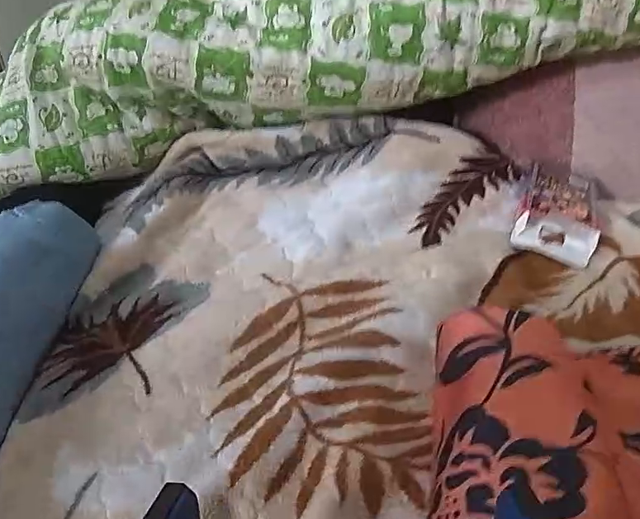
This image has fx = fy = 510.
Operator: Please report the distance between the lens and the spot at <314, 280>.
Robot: Approximately 31.1 cm
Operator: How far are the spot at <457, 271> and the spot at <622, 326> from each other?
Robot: Approximately 10.8 cm
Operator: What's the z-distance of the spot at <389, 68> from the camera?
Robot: Approximately 33.1 cm
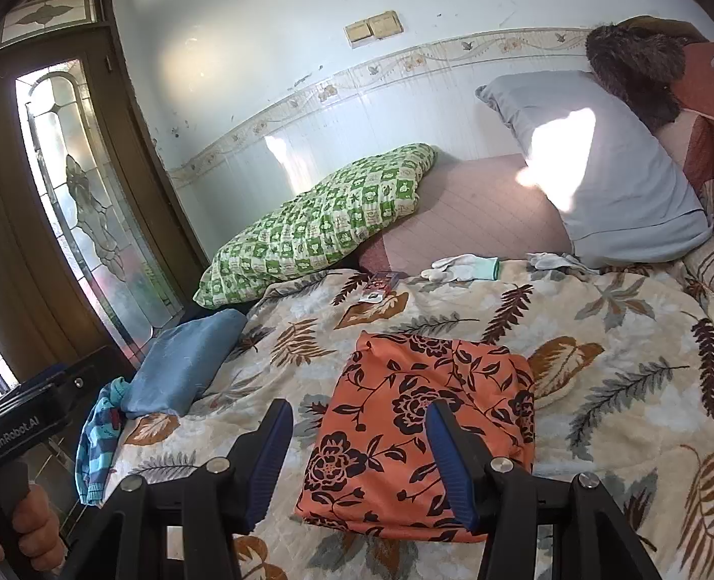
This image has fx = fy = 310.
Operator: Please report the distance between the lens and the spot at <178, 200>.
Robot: Approximately 121.0 cm
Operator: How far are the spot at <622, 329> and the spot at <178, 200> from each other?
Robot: Approximately 156.8 cm
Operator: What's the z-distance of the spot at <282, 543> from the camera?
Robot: Approximately 25.1 cm
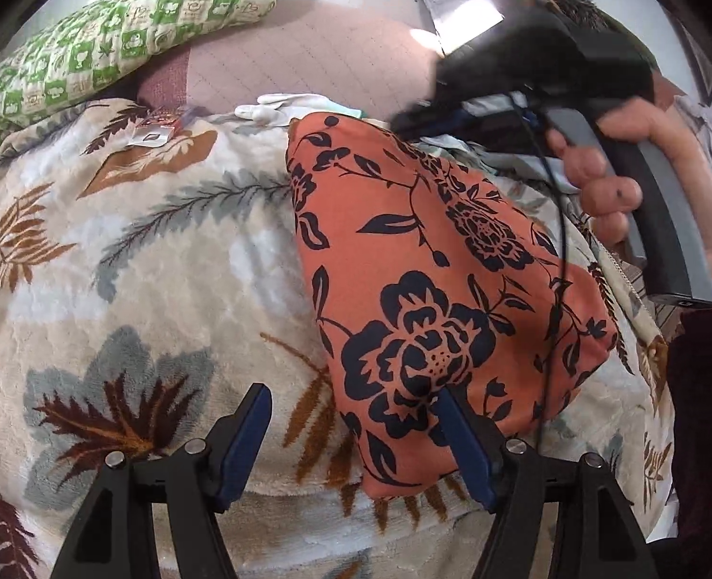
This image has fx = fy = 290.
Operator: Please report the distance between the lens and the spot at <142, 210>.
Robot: Approximately 19.2 cm
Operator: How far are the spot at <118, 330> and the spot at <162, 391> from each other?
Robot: Approximately 5.3 cm
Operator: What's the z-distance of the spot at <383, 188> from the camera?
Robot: Approximately 15.9 cm
